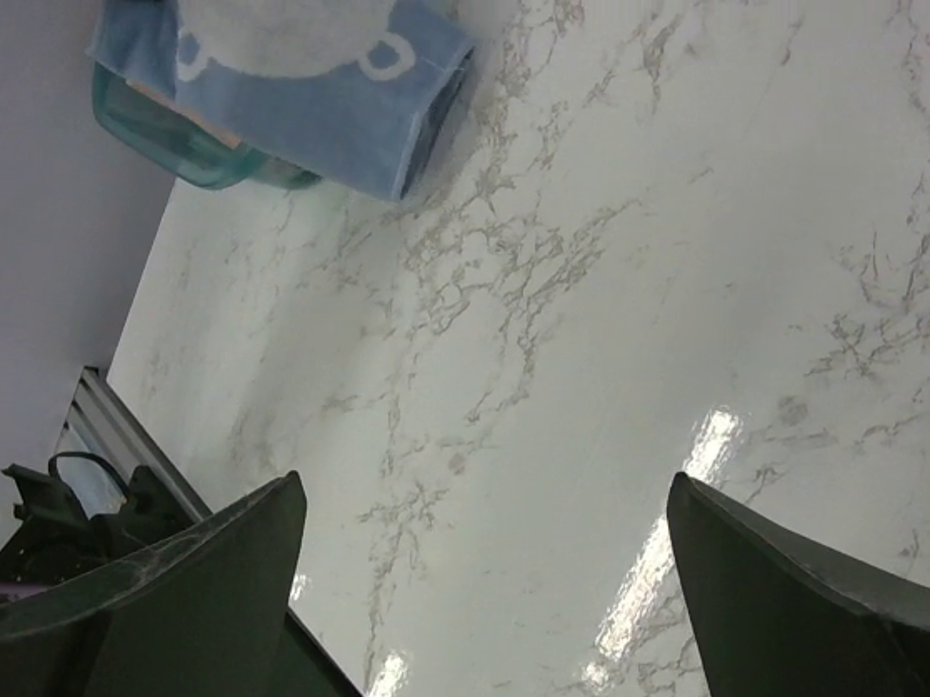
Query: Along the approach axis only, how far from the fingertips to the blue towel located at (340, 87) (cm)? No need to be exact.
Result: 34
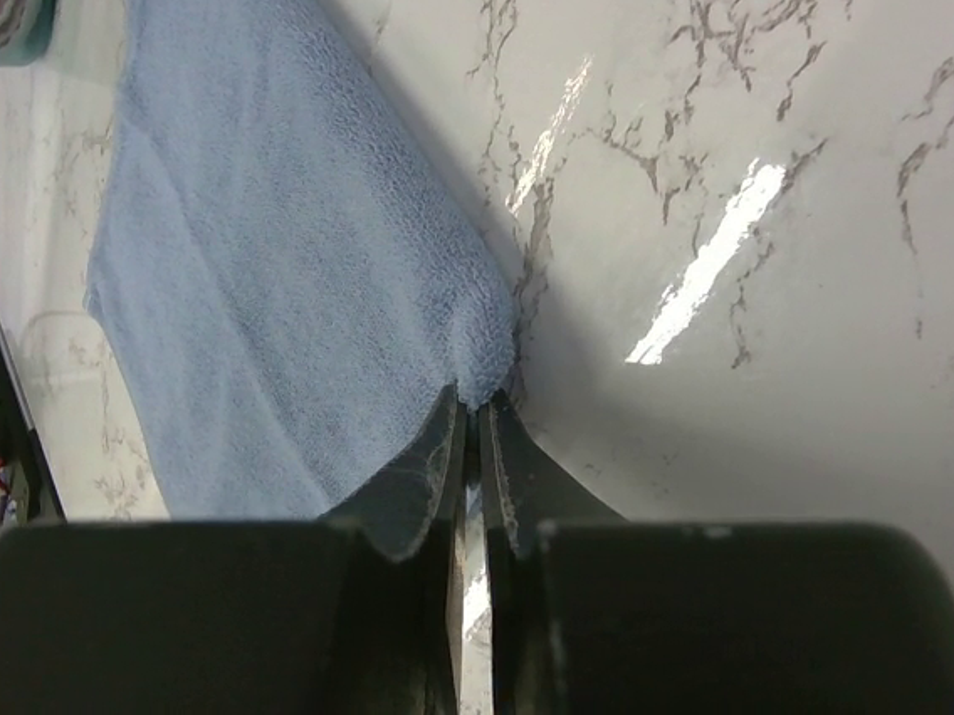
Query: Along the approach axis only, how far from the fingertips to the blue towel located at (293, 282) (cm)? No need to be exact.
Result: 6
